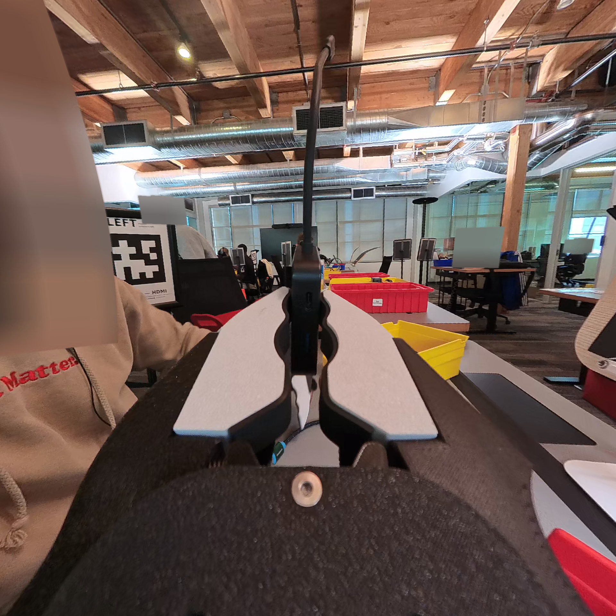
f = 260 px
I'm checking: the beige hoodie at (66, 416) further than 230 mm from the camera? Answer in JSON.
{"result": true}
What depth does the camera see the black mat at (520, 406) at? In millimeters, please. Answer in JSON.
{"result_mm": 517}
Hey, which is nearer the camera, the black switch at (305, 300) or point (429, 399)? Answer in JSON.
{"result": "point (429, 399)"}
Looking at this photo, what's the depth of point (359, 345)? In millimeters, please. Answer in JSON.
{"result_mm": 90}
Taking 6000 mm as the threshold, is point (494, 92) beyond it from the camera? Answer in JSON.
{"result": false}
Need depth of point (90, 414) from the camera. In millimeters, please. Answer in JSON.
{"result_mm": 326}
